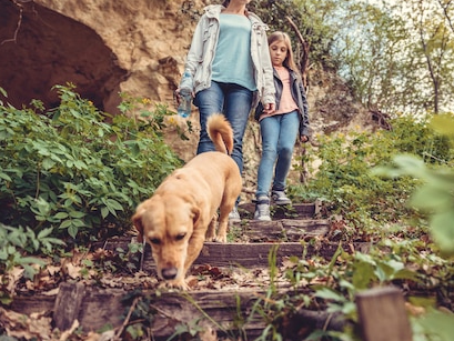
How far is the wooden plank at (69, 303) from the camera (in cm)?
224.5
